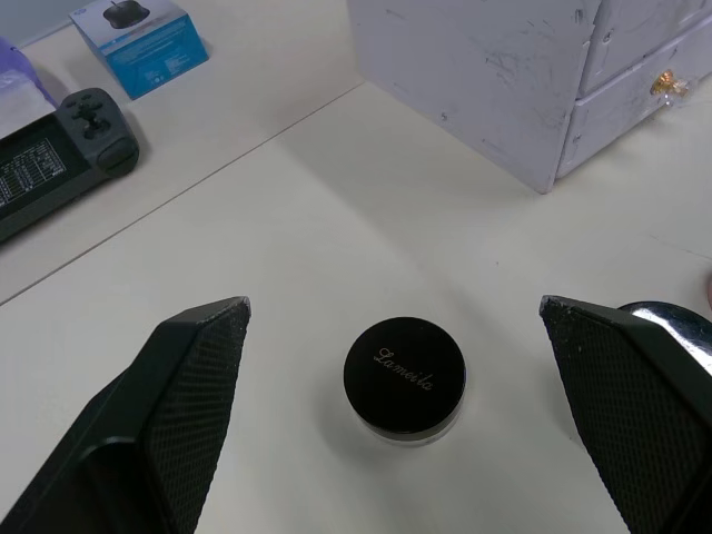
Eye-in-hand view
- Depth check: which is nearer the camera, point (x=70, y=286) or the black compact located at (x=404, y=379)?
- the black compact located at (x=404, y=379)
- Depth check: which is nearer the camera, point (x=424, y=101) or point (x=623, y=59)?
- point (x=623, y=59)
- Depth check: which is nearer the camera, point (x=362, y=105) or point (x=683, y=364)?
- point (x=683, y=364)
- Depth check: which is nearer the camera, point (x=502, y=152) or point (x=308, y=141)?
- point (x=502, y=152)
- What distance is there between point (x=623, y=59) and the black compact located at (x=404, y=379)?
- 0.192 m
